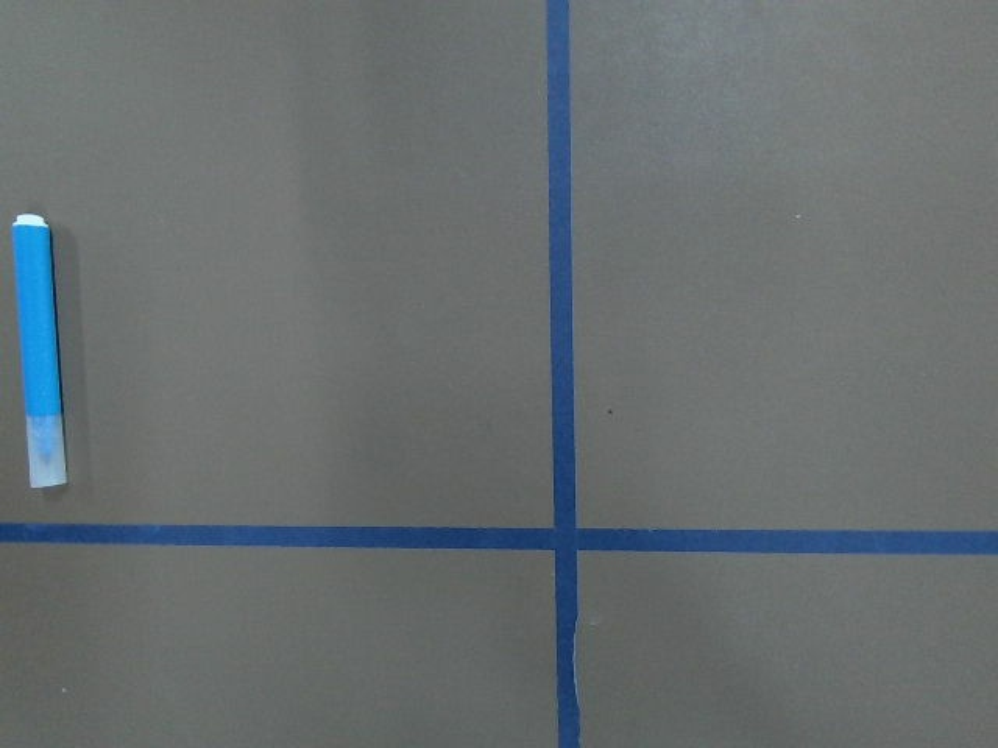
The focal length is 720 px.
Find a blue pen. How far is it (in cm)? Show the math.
Location: (33, 240)
Opposite edges: (30, 213), (49, 485)
Span in pixels = √((49 - 30)² + (485 - 213)²) = 273 px
Real span ≈ 13.5 cm
Depth = focal length × real span / span in pixels = 720 × 13.5 / 273 = 35.6 cm
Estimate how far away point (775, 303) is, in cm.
31.2
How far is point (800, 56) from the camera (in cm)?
30.8
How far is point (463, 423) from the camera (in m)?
0.333
